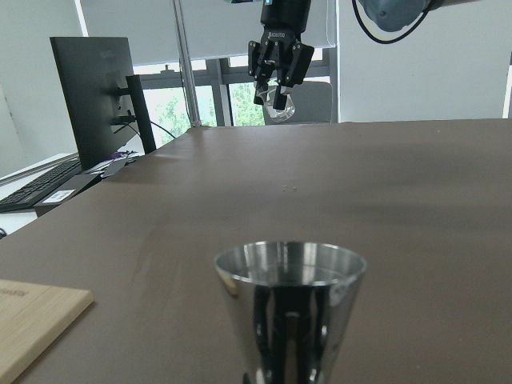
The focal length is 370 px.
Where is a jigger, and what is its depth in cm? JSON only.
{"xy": [290, 291], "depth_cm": 10.1}
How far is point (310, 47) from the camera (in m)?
0.61
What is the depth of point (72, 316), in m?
0.45
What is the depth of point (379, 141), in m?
1.05
